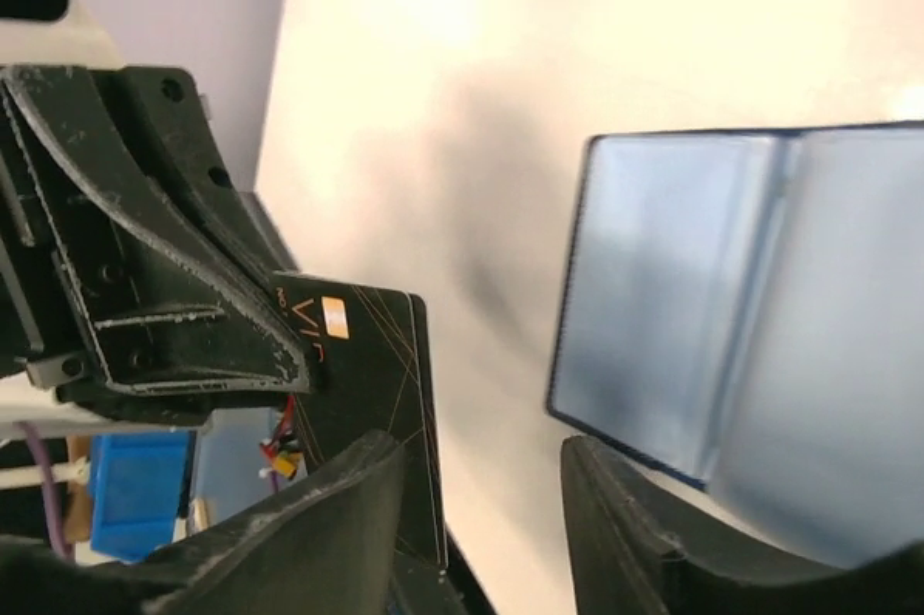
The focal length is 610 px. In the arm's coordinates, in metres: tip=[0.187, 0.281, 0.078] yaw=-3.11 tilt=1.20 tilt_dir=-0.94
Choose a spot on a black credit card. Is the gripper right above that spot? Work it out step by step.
Black credit card: pixel (368, 359)
Going straight down, the gripper lands at: (661, 437)
Gap right in the image: about -0.028 m
Gap up in the image: about 0.023 m
Image right, in the arm's axes = (cos(yaw), sin(yaw)) = (cos(-3.11), sin(-3.11)) = (-1.000, -0.032)
Image up, in the arm's axes = (-sin(yaw), cos(yaw)) = (0.032, -1.000)
Move = gap right * image right + gap up * image up = -0.028 * (-1.000, -0.032) + 0.023 * (0.032, -1.000) = (0.029, -0.022) m
New position = tip + move = (0.187, 0.281) + (0.029, -0.022) = (0.216, 0.259) m
Distance to move = sqrt(0.029^2 + (-0.022)^2) = 0.036 m
Lined up (within 0.02 m)? 0.036 >= 0.02, so no
